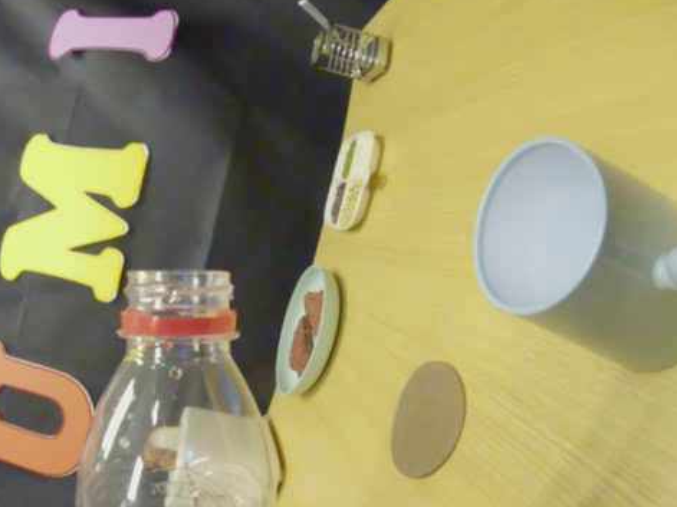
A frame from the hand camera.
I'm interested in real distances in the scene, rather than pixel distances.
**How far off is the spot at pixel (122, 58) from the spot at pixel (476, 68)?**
The real-world distance between the spot at pixel (476, 68) and the spot at pixel (122, 58) is approximately 781 millimetres.

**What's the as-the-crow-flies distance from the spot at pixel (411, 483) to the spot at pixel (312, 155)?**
The vector from the spot at pixel (411, 483) to the spot at pixel (312, 155) has a length of 747 millimetres.

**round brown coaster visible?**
Yes.

